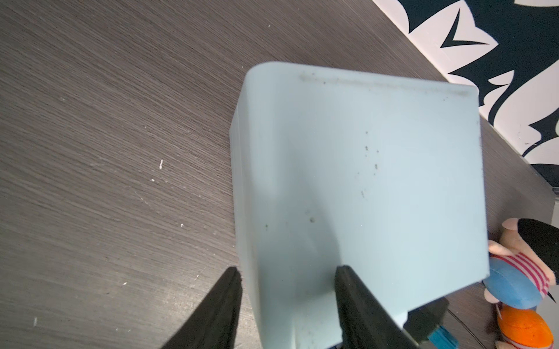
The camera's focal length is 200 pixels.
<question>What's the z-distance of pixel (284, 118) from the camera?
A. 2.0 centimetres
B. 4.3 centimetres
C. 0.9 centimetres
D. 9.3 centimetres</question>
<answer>D</answer>
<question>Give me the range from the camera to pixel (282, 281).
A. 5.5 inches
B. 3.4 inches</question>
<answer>B</answer>
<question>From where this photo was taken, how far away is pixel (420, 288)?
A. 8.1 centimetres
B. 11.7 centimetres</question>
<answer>B</answer>
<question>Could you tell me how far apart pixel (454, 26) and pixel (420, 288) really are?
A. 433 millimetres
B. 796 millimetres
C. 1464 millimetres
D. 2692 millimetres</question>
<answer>A</answer>
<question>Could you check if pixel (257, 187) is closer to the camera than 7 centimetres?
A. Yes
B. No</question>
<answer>B</answer>
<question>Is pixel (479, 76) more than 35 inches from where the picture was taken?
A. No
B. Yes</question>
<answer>A</answer>
